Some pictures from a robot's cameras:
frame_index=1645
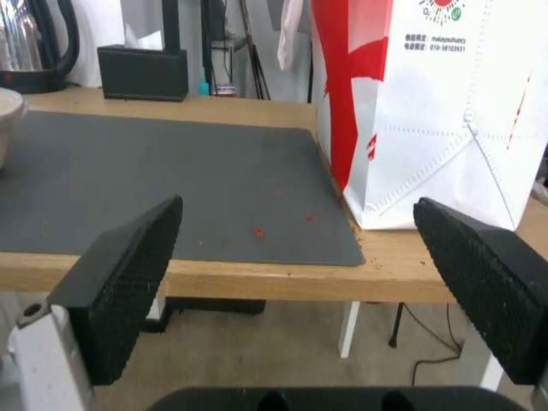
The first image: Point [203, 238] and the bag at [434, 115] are 260 mm apart.
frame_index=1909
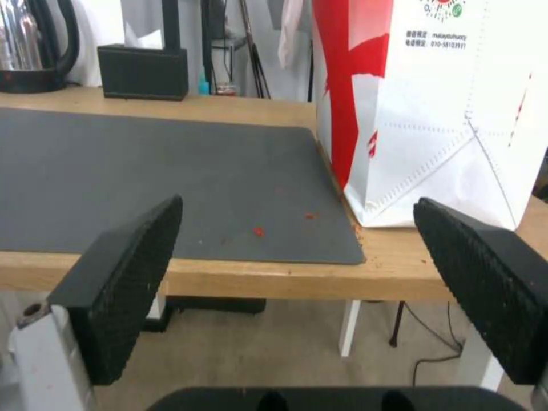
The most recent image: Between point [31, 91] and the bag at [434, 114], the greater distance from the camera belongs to point [31, 91].
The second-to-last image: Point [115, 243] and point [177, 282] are 182 mm apart.
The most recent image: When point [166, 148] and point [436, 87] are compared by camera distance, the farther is point [166, 148].
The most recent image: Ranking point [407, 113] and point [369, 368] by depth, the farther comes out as point [369, 368].
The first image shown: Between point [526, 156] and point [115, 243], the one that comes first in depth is point [115, 243].
